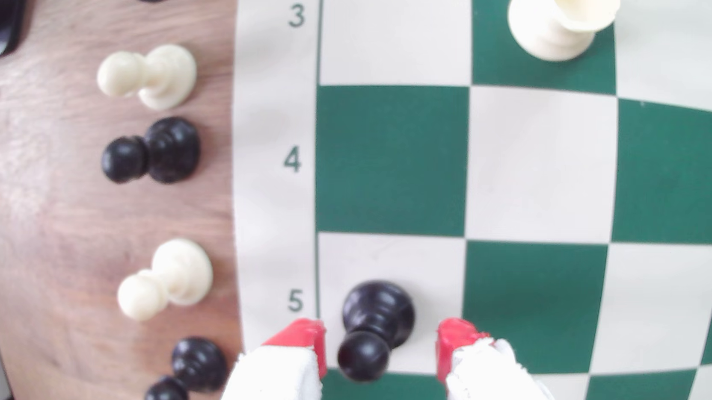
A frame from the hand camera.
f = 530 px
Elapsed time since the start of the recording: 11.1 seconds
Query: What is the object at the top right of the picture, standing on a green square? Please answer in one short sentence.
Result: It is a white chess piece.
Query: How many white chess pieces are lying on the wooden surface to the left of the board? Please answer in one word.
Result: Two
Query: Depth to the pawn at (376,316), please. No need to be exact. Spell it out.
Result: One hundred twenty-two millimetres
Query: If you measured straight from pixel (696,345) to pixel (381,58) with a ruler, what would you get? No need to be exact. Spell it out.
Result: One hundred nineteen millimetres
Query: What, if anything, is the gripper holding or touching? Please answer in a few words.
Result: Nothing; its fingers are open
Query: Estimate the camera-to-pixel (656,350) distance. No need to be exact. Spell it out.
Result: One hundred twenty-one millimetres
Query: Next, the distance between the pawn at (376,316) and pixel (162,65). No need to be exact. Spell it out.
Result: Eighty-two millimetres
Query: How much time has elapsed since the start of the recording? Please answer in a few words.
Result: 11.1 seconds
